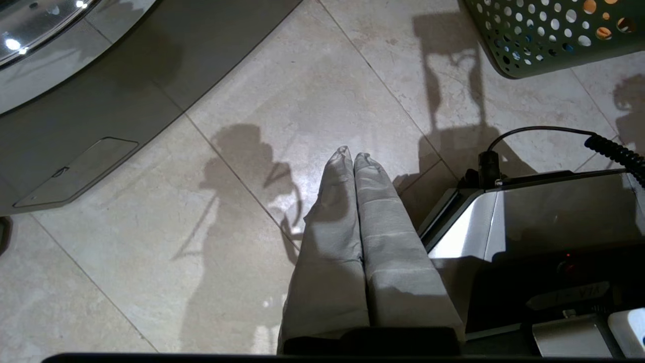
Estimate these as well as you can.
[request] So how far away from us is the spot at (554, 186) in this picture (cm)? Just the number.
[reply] 41.2
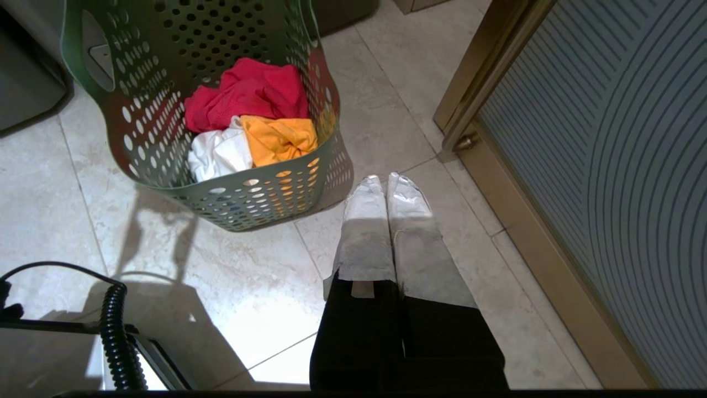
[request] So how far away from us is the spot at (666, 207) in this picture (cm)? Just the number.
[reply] 41.3
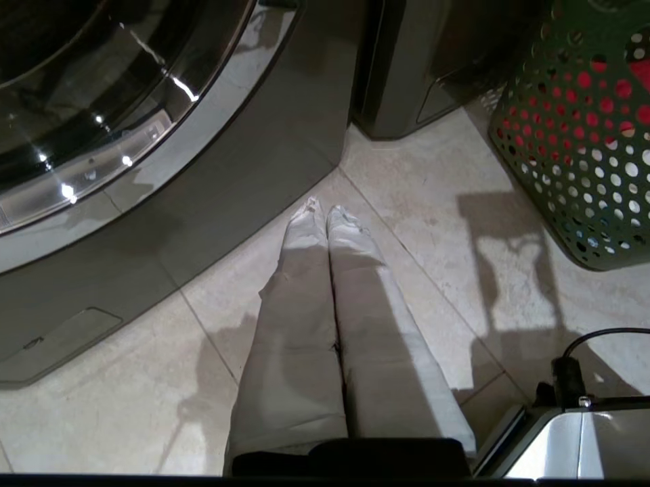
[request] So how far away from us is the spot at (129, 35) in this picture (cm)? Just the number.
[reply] 29.6
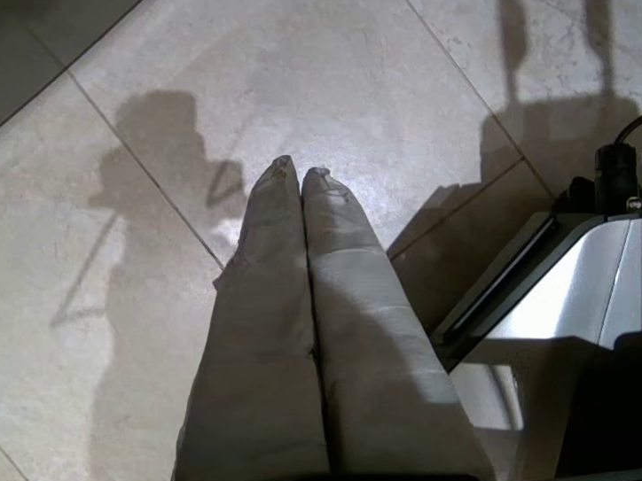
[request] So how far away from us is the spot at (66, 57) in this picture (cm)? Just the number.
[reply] 54.5
